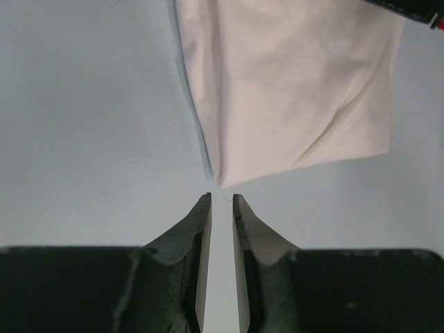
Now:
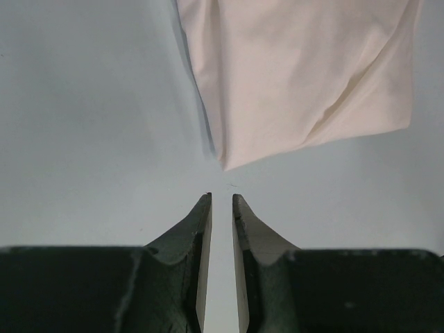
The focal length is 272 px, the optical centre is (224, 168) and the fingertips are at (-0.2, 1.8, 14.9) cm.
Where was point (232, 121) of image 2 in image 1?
[228, 146]
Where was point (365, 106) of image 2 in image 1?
[348, 134]
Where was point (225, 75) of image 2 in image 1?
[222, 107]
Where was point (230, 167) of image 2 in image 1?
[226, 185]
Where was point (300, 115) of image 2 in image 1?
[291, 142]
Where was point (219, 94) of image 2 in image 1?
[217, 122]
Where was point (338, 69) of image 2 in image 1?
[324, 104]
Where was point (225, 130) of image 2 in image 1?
[222, 153]
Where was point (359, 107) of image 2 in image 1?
[343, 135]
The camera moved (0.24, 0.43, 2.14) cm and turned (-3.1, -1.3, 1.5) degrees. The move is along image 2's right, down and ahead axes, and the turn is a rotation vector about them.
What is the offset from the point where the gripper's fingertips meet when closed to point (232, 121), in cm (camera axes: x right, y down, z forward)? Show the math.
Same point in image 1: (228, 146)
Lens distortion: small
With the camera's turn undone = (228, 146) rotated by (3.1, 1.3, -1.5) degrees = (233, 131)
Parallax in y = 131 - 121 = 10 px
Pixels from centre = 131 - 168 = -37 px
Depth = (focal length * move down - pixels from centre * move ahead) / parallax = (272 * 0.43 - (-37) * 2.14) / 10 = (116.96 - (-79.18)) / 10 = 196.14 / 10 = 19.6 cm
Right of the camera = (x - centre x) * depth / focal length = (232 - 224) * 19.6 / 272 = 0.6 cm
Down from the camera = (y - centre y) * depth / focal length = (121 - 168) * 19.6 / 272 = -3.4 cm
Offset = (right, down, depth) - fingertips = (0.6, -3.4, 19.6) - (-0.2, 1.8, 14.9) = (0.8, -5.2, 4.7) cm
Between the fingers? no
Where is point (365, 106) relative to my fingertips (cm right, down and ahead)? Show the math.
Same point in image 1: (348, 134)
Lens distortion: small
With the camera's turn undone = (348, 134) rotated by (3.1, 1.3, -1.5) degrees = (356, 115)
Parallax in x = 356 - 365 = -9 px, too small to triangulate
Estimated depth ≈ 22.4 cm
Right of the camera = (x - centre x) * depth / focal length = (365 - 224) * 22.4 / 272 = 11.6 cm
Down from the camera = (y - centre y) * depth / focal length = (106 - 168) * 22.4 / 272 = -5.1 cm
Offset = (right, down, depth) - fingertips = (11.6, -5.1, 22.4) - (-0.2, 1.8, 14.9) = (11.8, -6.9, 7.5) cm
Between the fingers? no
